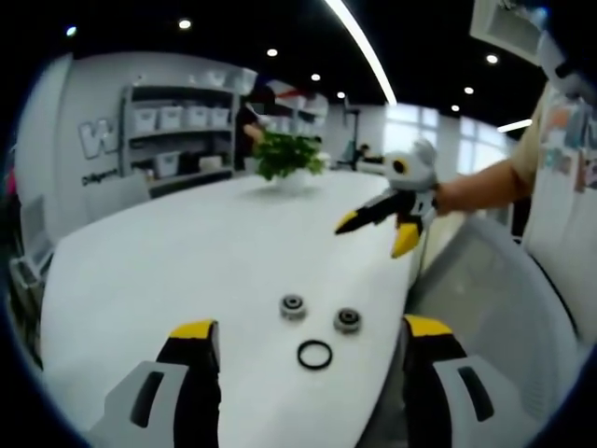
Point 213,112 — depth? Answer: Roughly 1.8 meters.
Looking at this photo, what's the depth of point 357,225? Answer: Roughly 0.3 meters.
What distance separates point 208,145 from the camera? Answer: Roughly 2.4 meters.
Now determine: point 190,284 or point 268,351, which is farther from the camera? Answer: Point 190,284.
